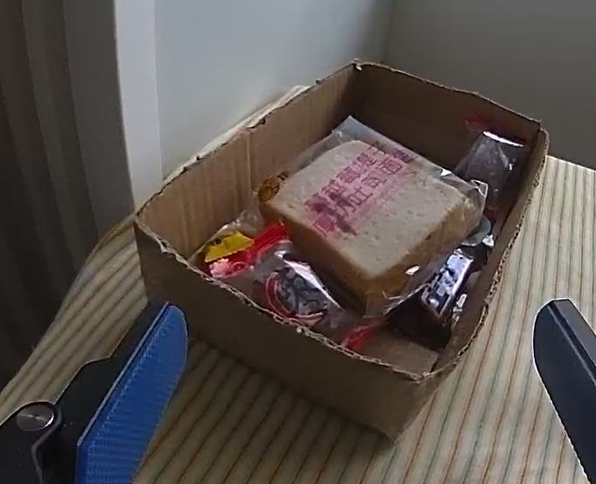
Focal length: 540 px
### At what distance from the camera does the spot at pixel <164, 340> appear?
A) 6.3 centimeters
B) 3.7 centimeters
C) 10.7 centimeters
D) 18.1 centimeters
C) 10.7 centimeters

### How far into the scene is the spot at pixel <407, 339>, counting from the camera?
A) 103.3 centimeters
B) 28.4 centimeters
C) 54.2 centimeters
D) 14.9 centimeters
B) 28.4 centimeters

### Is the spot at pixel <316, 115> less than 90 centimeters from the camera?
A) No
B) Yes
B) Yes

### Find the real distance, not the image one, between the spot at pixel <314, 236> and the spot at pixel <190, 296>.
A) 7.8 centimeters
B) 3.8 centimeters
A) 7.8 centimeters

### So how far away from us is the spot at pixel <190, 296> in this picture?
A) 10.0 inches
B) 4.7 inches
A) 10.0 inches

